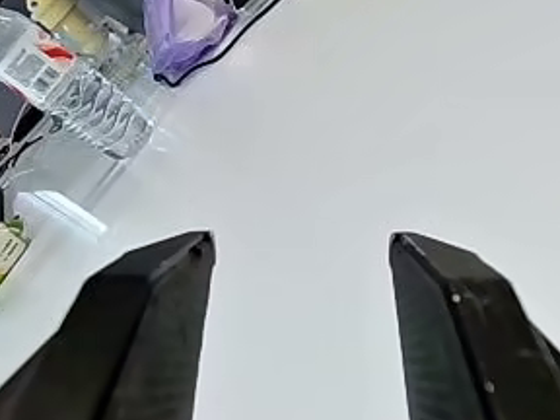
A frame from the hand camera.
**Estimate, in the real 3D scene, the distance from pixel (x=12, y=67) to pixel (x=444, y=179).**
I get 17.6in.

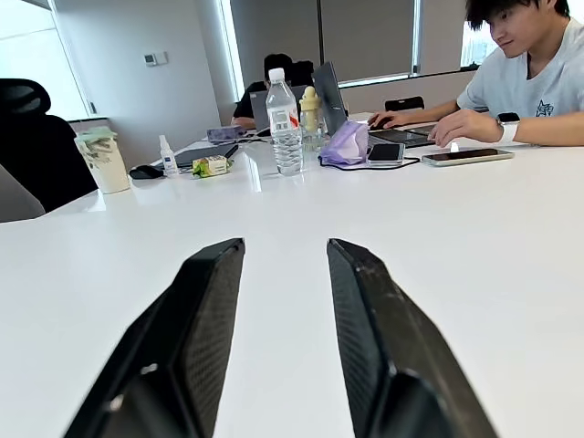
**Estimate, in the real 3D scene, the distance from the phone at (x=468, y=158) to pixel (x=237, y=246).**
I get 22.9in.

